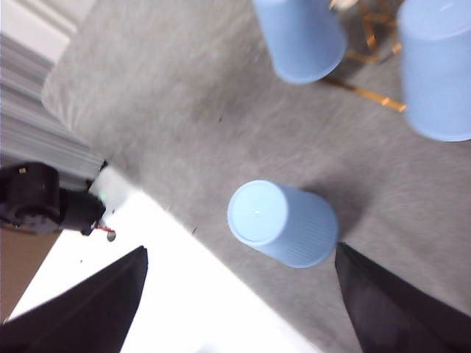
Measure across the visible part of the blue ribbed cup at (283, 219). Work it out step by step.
Actual span ≈ 6.6 cm
Endpoints: (273, 257), (292, 188)
Span in the image = √((292 − 273)² + (257 − 188)²) = 72 px
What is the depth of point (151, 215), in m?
0.480
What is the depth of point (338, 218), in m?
0.350
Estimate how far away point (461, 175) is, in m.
0.307
